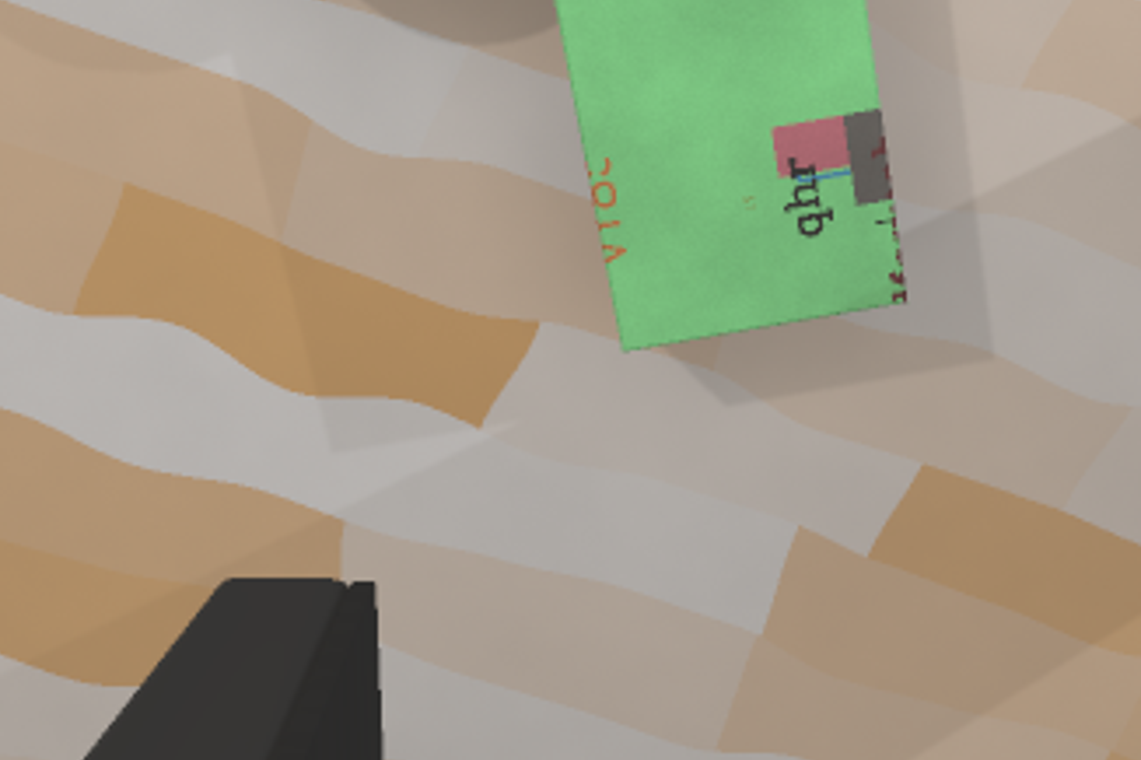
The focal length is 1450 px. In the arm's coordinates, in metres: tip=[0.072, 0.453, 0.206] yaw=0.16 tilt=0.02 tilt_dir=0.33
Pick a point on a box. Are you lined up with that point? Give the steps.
Box: pixel (726, 96)
Spot straight below the gripper: (675, 124)
Error right in the picture ≈ 0.012 m
Error up in the picture ≈ 0.007 m
Picture right, in the arm's axes = (cos(yaw), sin(yaw)) = (cos(0.16), sin(0.16)) = (0.987, 0.159)
Picture up, in the arm's axes = (-sin(yaw), cos(yaw)) = (-0.159, 0.987)
Move = error right × picture right + error up × picture up = 0.012 × (0.987, 0.159) + 0.007 × (-0.159, 0.987) = (0.011, 0.009) m
New position = tip + move = (0.072, 0.453) + (0.011, 0.009) = (0.083, 0.462) m
Length of the move = √(0.011² + 0.009²) = 0.014 m
Lined up (within 0.02 m)? 0.014 < 0.02, so yes
